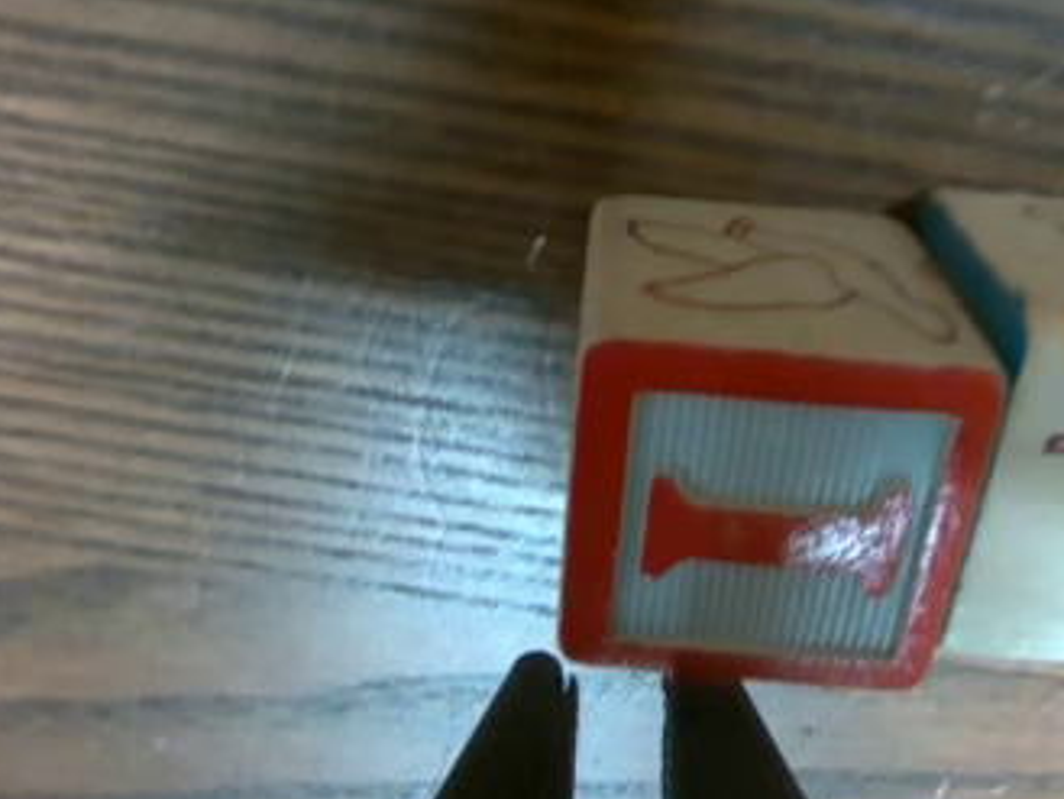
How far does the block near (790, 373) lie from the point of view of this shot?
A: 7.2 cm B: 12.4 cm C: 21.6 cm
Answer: A
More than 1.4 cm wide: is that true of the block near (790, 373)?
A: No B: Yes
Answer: B
